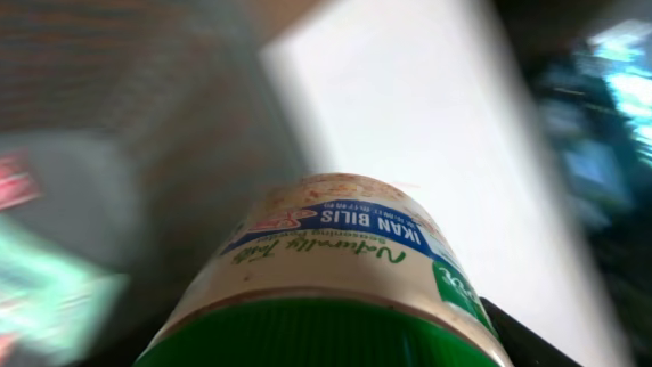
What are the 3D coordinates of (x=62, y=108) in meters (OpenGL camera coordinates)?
(-0.237, 0.067, -0.328)

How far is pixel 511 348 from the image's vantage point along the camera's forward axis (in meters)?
0.067

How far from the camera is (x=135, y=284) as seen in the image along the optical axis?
419 mm

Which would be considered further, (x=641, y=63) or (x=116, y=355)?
(x=641, y=63)

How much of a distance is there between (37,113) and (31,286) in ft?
0.538

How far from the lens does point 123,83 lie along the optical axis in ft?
1.057

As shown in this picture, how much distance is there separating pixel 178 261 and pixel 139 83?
0.618 ft

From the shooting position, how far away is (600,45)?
493mm

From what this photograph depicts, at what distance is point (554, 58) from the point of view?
52.3 centimetres

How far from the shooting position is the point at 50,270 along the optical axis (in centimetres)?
36.3

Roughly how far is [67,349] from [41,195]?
15.8cm

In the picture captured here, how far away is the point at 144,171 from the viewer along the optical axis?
1.263ft

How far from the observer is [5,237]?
34.5 cm

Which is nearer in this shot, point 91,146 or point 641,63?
point 91,146

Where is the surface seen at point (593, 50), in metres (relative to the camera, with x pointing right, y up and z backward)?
(0.360, 0.179, -0.499)

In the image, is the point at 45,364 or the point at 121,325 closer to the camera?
the point at 45,364

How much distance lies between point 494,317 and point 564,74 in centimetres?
56.7
